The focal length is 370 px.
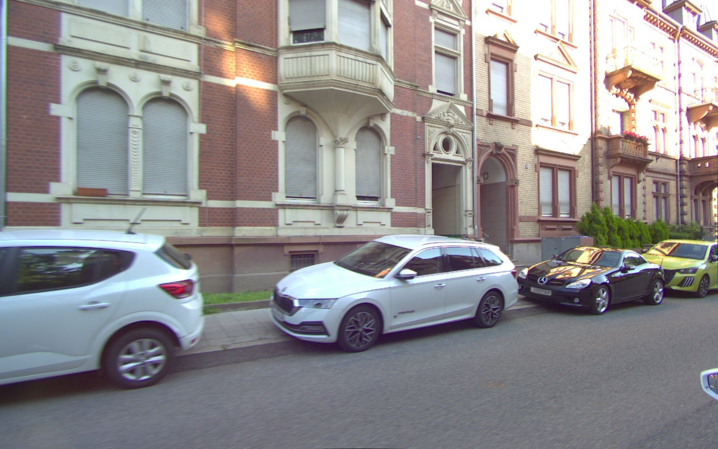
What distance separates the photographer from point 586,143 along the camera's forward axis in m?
17.3

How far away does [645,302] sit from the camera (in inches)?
335

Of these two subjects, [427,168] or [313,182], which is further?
[427,168]

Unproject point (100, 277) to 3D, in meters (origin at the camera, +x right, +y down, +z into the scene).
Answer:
(-2.59, 0.48, 3.66)

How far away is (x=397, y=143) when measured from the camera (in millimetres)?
11469

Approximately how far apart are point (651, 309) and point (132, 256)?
9185 millimetres

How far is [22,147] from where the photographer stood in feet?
23.6

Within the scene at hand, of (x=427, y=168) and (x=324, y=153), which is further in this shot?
(x=427, y=168)

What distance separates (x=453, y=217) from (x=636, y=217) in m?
11.9

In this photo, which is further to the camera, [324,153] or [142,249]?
[324,153]

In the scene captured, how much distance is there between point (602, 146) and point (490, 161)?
654 cm

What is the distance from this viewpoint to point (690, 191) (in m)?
23.2

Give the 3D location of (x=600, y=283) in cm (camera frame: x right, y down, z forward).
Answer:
(496, 111, 763)

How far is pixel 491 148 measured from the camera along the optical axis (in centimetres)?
1395

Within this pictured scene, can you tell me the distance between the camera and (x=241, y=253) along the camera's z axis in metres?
8.96

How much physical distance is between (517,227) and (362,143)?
24.9ft

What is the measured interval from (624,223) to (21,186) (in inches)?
806

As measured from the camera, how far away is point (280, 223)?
375 inches

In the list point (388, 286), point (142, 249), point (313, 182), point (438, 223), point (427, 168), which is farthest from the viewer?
point (438, 223)

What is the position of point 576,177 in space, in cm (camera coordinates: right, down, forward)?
(987, -220, 1693)

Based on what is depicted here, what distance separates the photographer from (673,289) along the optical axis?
10.5 metres

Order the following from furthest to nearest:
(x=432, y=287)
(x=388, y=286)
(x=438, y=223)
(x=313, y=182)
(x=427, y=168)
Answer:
(x=438, y=223), (x=427, y=168), (x=313, y=182), (x=432, y=287), (x=388, y=286)

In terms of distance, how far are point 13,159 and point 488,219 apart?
48.1 feet
